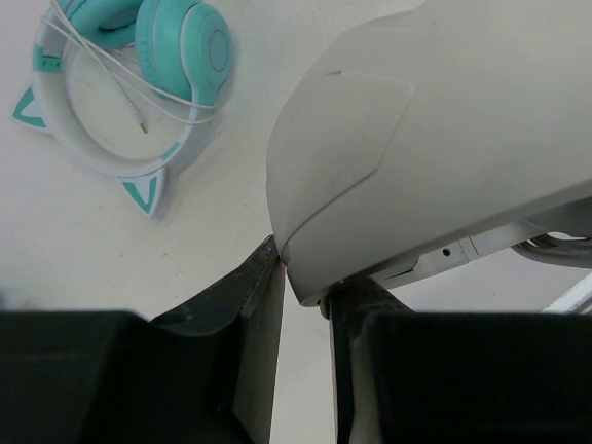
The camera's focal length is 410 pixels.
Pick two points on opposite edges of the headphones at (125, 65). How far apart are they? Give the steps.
True span ≈ 16.2 cm
Edge pixels: (46, 14), (209, 120)
Apparent span = √((209 - 46)² + (120 - 14)²) = 194 px
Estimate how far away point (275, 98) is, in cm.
36.8
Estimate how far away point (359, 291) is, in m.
0.093
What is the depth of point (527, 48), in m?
0.071
